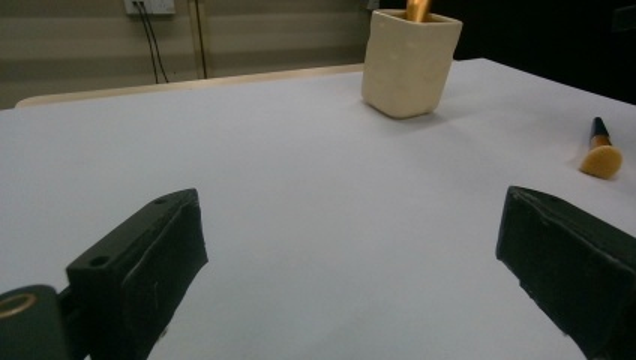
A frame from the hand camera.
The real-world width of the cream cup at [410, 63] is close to 0.095 meters.
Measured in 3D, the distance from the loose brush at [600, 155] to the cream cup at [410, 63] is 0.205 meters.
